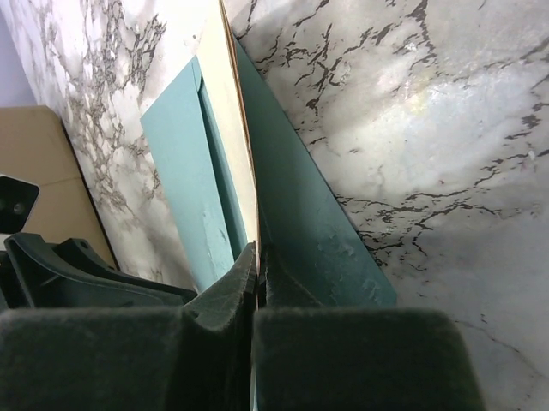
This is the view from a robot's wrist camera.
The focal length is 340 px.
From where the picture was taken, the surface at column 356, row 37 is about 93 millimetres away.
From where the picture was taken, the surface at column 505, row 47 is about 68 millimetres away.
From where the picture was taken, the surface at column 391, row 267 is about 108 millimetres away.
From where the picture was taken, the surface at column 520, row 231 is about 77 millimetres away.
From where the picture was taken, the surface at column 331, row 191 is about 118 millimetres away.
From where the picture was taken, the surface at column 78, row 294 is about 223 millimetres away.
